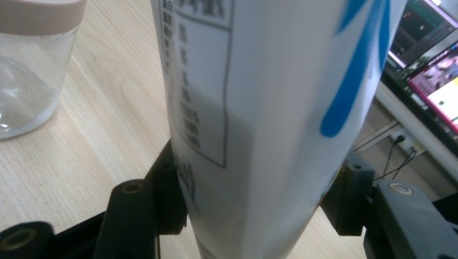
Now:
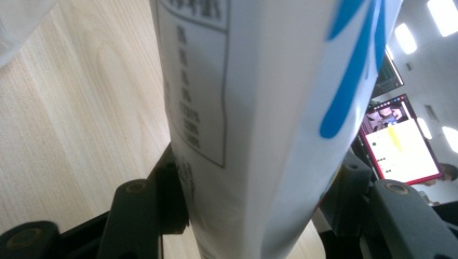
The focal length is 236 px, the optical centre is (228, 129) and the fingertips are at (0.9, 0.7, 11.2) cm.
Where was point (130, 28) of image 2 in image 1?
[144, 60]
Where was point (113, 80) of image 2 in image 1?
[138, 106]
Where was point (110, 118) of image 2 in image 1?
[142, 138]
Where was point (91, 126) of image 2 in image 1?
[126, 148]
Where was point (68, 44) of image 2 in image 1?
[96, 87]
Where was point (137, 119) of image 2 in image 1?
[166, 134]
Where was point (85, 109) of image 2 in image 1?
[119, 135]
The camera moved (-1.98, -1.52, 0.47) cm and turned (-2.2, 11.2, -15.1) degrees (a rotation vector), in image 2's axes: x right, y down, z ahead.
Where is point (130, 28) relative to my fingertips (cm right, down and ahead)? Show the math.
Same point in image 1: (144, 60)
Lens distortion: small
Corrected for the turn = (144, 60) rotated by (2.2, -11.2, 15.1) degrees = (112, 15)
Parallax in x = 112 - 130 = -18 px
Pixels from centre = 112 - 228 = -116 px
Depth = (focal length * move right - pixels from centre * move ahead) / parallax = (236 * (-1.98) - (-116) * 0.47) / (-18) = (-467.28 - (-54.52)) / (-18) = -412.76 / (-18) = 22.9 cm
Right of the camera = (x - centre x) * depth / focal length = (130 - 228) * 22.9 / 236 = -9.5 cm
Down from the camera = (y - centre y) * depth / focal length = (28 - 129) * 22.9 / 236 = -9.8 cm
From the fingertips = (right, down, depth) - fingertips = (-9.5, -9.8, 22.9) - (0.9, 0.7, 11.2) = (-10.4, -10.5, 11.7) cm
Between the fingers? no
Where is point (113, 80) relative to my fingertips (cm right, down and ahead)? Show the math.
Same point in image 1: (138, 106)
Lens distortion: small
Corrected for the turn = (138, 106) rotated by (2.2, -11.2, 15.1) degrees = (92, 63)
Parallax in x = 92 - 113 = -21 px
Pixels from centre = 92 - 228 = -136 px
Depth = (focal length * move right - pixels from centre * move ahead) / parallax = (236 * (-1.98) - (-136) * 0.47) / (-21) = (-467.28 - (-63.92)) / (-21) = -403.36 / (-21) = 19.2 cm
Right of the camera = (x - centre x) * depth / focal length = (113 - 228) * 19.2 / 236 = -9.4 cm
Down from the camera = (y - centre y) * depth / focal length = (80 - 129) * 19.2 / 236 = -4.0 cm
From the fingertips = (right, down, depth) - fingertips = (-9.4, -4.0, 19.2) - (0.9, 0.7, 11.2) = (-10.3, -4.7, 8.0) cm
Between the fingers? no
